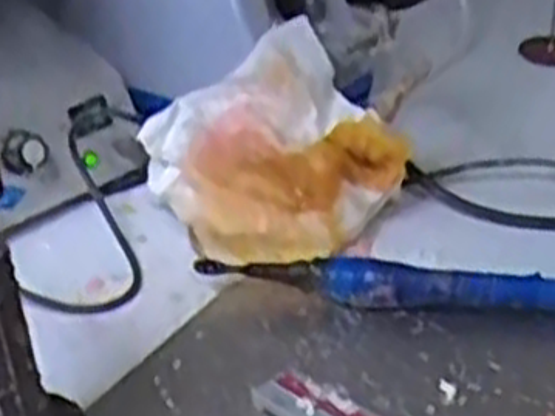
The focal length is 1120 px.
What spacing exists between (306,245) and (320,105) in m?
0.079

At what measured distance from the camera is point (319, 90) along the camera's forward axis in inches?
20.58

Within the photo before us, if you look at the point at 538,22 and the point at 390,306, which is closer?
the point at 390,306

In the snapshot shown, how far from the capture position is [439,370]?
415mm

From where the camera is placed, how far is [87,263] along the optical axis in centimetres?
48.8

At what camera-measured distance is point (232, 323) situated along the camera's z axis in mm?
448

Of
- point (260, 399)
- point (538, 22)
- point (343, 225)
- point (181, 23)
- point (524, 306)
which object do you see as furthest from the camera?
point (538, 22)

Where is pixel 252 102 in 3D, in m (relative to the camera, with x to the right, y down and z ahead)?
(-0.011, -0.048, 0.514)

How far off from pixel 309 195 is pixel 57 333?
118mm

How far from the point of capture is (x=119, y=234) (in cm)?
49.9

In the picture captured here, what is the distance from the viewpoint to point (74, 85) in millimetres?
530

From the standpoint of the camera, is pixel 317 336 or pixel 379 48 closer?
pixel 317 336

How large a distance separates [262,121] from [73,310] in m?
0.121

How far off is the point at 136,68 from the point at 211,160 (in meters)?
0.139

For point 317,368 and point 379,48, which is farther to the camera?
point 379,48

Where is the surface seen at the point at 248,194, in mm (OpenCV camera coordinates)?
(-12, -6, 471)

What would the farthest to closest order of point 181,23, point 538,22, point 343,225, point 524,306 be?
point 538,22 → point 181,23 → point 343,225 → point 524,306

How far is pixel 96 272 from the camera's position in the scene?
1.582ft

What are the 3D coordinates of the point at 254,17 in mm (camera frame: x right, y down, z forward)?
(-11, -92, 550)

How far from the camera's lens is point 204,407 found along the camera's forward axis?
0.401m

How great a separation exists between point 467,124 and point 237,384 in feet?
0.775

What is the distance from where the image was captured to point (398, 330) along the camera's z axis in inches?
17.22

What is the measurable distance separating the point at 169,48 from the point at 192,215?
135mm
